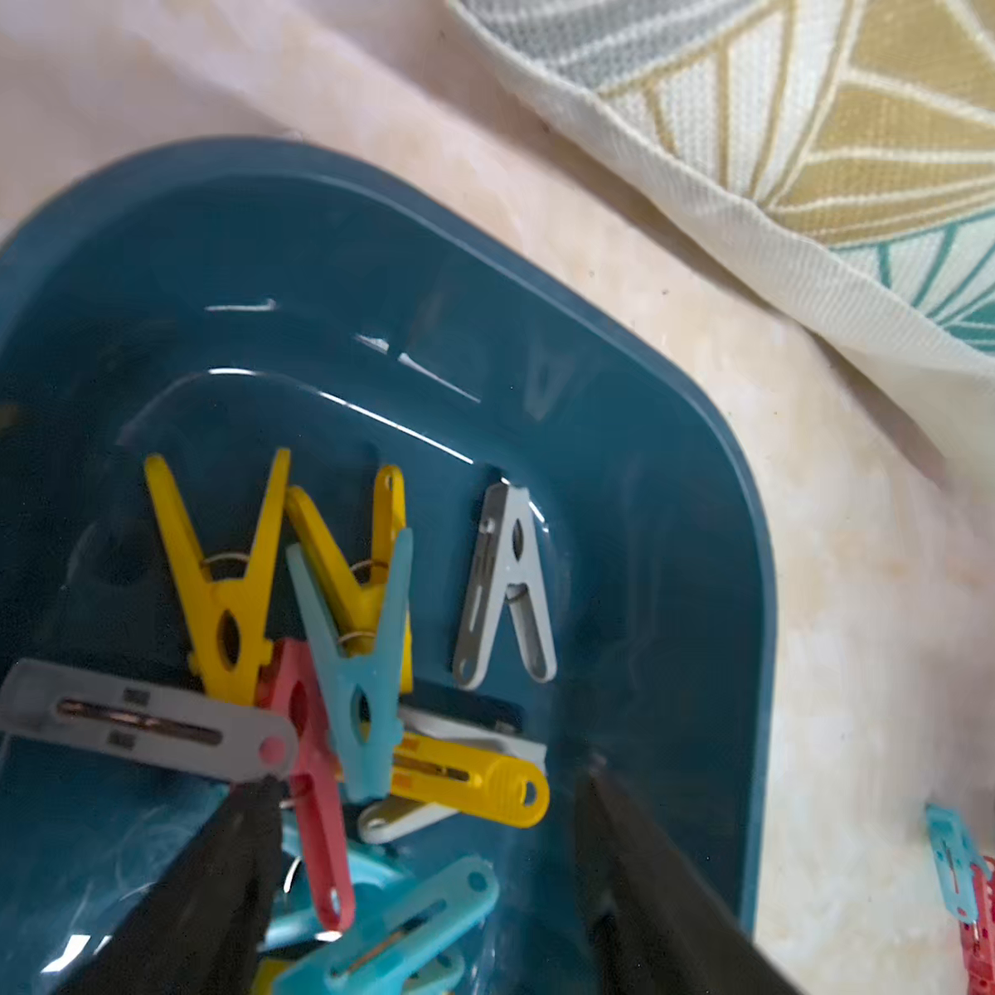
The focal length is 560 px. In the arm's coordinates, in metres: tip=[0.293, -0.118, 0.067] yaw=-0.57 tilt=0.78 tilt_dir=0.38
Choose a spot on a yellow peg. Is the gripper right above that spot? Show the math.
Yellow peg: at (230, 603)
Where the gripper would land: (364, 765)
Offset right in the picture: about -0.026 m
Offset up in the picture: about 0.031 m
Picture right, in the arm's axes = (cos(yaw), sin(yaw)) = (cos(-0.57), sin(-0.57)) = (0.842, -0.540)
Picture up, in the arm's axes = (-sin(yaw), cos(yaw)) = (0.540, 0.842)
Move = offset right * picture right + offset up * picture up = -0.026 * (0.842, -0.540) + 0.031 * (0.540, 0.842) = (-0.005, 0.040) m
New position = tip + move = (0.293, -0.118) + (-0.005, 0.040) = (0.288, -0.078) m
Distance to move = sqrt((-0.005)^2 + 0.040^2) = 0.040 m
Lined up (within 0.02 m)? 0.040 >= 0.02, so no
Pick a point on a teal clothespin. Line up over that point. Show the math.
Teal clothespin: at (954, 847)
Where the gripper would land: (364, 765)
Offset right in the picture: about 0.344 m
Offset up in the picture: about -0.098 m
Picture right, in the arm's axes = (cos(yaw), sin(yaw)) = (cos(-0.57), sin(-0.57)) = (0.842, -0.540)
Picture up, in the arm's axes = (-sin(yaw), cos(yaw)) = (0.540, 0.842)
Move = offset right * picture right + offset up * picture up = 0.344 * (0.842, -0.540) + (-0.098) * (0.540, 0.842) = (0.237, -0.268) m
New position = tip + move = (0.293, -0.118) + (0.237, -0.268) = (0.530, -0.386) m
Distance to move = sqrt(0.237^2 + (-0.268)^2) = 0.358 m
Lined up before the move (within 0.02 m)? 0.358 >= 0.02, so no
